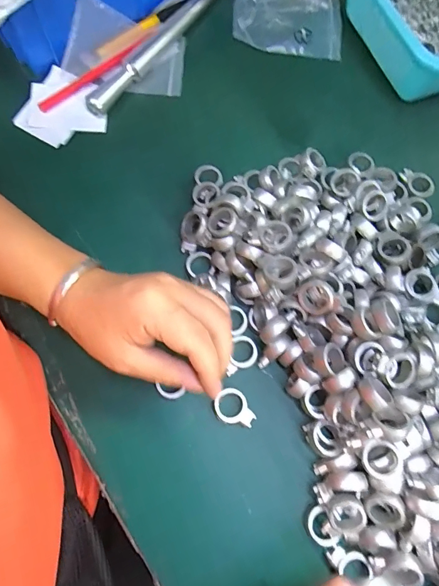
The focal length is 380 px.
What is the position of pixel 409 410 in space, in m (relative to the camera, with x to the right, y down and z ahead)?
(0.136, 0.084, 0.275)

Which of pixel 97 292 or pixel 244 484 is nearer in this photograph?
pixel 97 292

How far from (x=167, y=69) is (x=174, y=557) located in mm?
452

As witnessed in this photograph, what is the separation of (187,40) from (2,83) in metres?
0.21

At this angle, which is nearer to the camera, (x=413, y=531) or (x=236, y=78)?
(x=413, y=531)

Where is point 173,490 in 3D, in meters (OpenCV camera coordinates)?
(-0.037, 0.158, 0.303)

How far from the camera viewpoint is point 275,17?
41.3cm

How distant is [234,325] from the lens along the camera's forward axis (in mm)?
321

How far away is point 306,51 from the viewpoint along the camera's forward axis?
41.4 cm

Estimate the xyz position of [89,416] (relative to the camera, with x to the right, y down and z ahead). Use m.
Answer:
(-0.108, 0.102, 0.311)

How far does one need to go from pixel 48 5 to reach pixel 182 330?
0.33 m

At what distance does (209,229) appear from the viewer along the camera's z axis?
326 millimetres

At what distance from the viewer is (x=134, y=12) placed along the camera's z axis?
1.300 feet

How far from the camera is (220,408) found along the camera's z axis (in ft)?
0.98

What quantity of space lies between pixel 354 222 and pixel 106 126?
26.2cm

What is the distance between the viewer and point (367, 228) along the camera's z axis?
32.8 centimetres

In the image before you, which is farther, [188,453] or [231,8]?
[231,8]

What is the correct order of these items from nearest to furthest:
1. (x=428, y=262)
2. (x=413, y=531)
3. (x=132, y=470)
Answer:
(x=413, y=531) → (x=132, y=470) → (x=428, y=262)

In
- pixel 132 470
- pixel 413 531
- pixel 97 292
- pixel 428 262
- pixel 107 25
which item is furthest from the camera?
pixel 107 25

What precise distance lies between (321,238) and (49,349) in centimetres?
24.2

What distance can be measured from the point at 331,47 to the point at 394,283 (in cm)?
28.1

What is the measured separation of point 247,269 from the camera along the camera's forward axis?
0.31 metres

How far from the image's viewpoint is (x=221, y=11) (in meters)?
0.42
